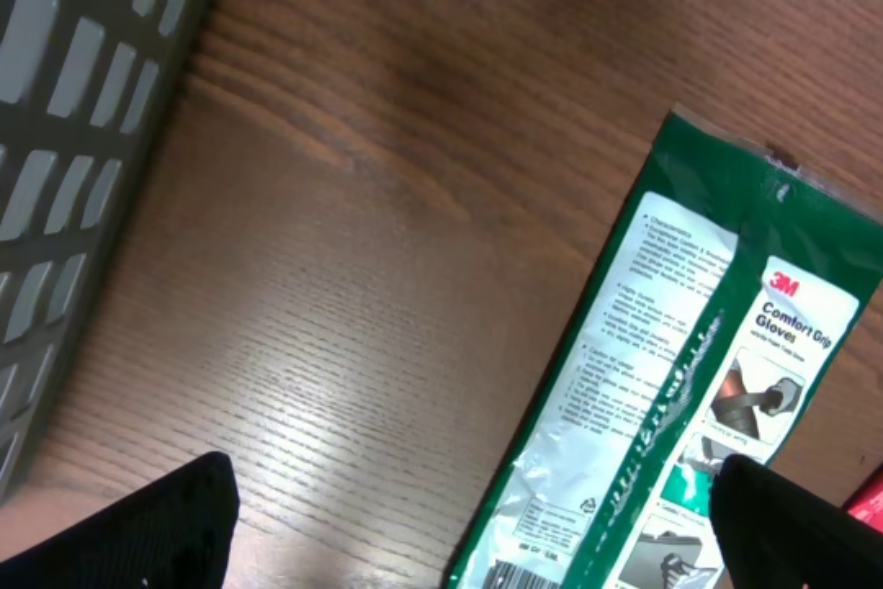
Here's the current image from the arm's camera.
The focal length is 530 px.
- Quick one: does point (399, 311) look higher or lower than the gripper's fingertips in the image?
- higher
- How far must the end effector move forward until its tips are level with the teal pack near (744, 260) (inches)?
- 6.5 inches
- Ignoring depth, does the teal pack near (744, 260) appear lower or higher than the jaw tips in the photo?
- higher
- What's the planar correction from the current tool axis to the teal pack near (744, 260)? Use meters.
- 0.133 meters to the right / 0.025 meters down
